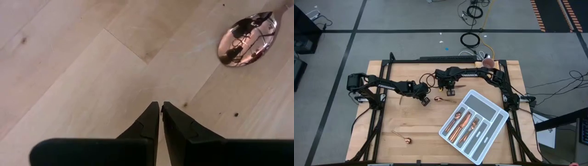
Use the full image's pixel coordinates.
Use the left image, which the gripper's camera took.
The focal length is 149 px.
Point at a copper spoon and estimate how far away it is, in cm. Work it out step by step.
Pixel: (247, 33)
Opposite edges: (244, 18), (271, 46)
Apparent size = √((271 − 244)² + (46 − 18)²) = 39 px
True size ≈ 3.3 cm
Depth = focal length × true size ÷ apparent size = 149 × 3.3 ÷ 39 = 12.6 cm
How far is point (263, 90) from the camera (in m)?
0.126
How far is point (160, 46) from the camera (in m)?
0.122
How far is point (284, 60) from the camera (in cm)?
12.9
